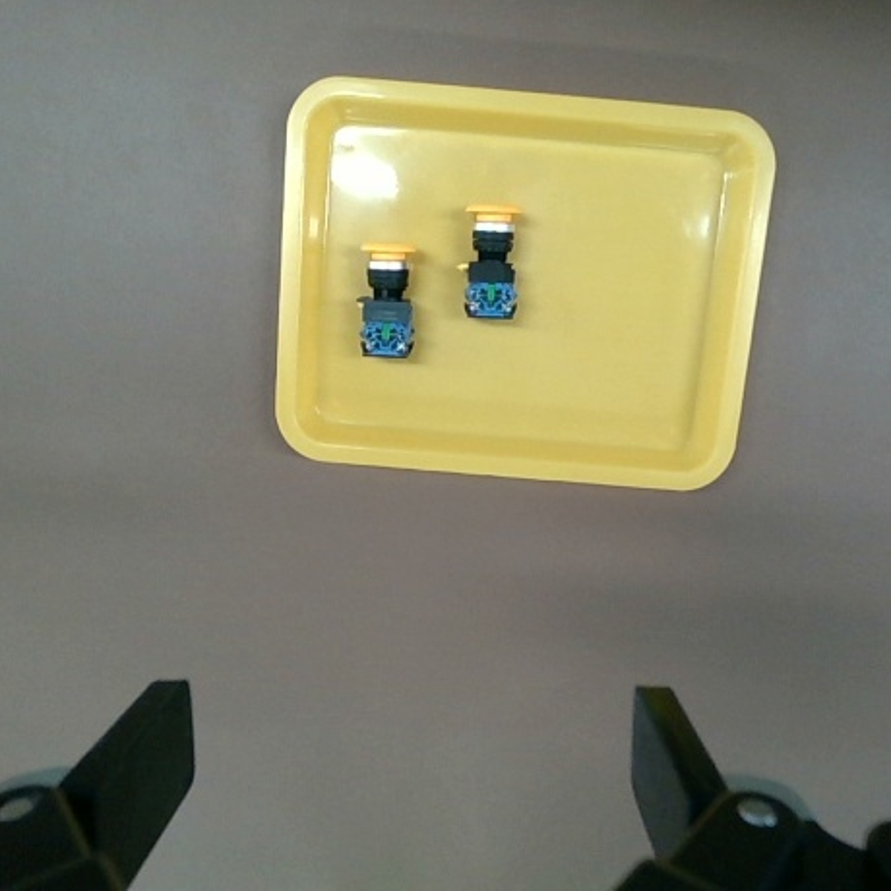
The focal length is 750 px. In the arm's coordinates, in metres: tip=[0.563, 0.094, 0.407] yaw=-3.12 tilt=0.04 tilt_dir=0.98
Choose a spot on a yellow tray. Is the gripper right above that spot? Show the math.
Yellow tray: at (613, 378)
Going straight down, the gripper lands at: (461, 429)
Gap right in the picture ≈ 0.114 m
Gap up in the picture ≈ 0.038 m
Picture right, in the arm's axes = (cos(yaw), sin(yaw)) = (cos(-3.12), sin(-3.12)) = (-1.000, -0.022)
Picture up, in the arm's axes = (-sin(yaw), cos(yaw)) = (0.022, -1.000)
Move = gap right * picture right + gap up * picture up = 0.114 * (-1.000, -0.022) + 0.038 * (0.022, -1.000) = (-0.113, -0.041) m
Goal = tip + move = (0.563, 0.094) + (-0.113, -0.041) = (0.450, 0.053) m
Distance to move = sqrt((-0.113)^2 + (-0.041)^2) = 0.120 m
Lined up (within 0.02 m)? 0.120 >= 0.02, so no
